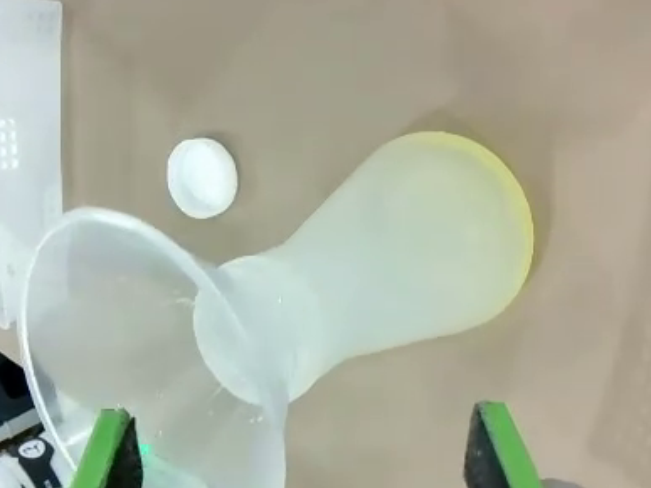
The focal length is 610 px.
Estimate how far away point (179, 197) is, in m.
0.414
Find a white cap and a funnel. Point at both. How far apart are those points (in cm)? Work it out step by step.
White cap: at (202, 175), depth ≈ 40.4 cm
Funnel: at (125, 347), depth ≈ 19.2 cm
Gap across the image ≈ 8.7 cm
Depth gap = 40.4 - 19.2 = 21.2 cm
Distance = √(gap across the image² + depth gap²) = √(8.7² + 21.2²) = 22.9 cm
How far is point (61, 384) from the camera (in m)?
0.180
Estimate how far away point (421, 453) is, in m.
0.361
